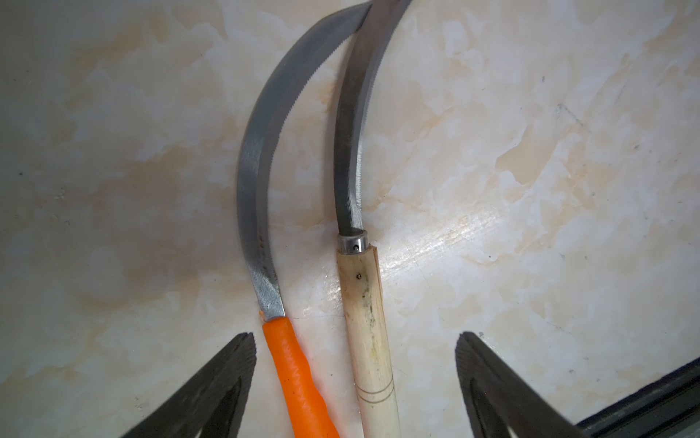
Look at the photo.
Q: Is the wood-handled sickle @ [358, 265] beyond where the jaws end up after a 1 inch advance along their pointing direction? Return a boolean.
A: true
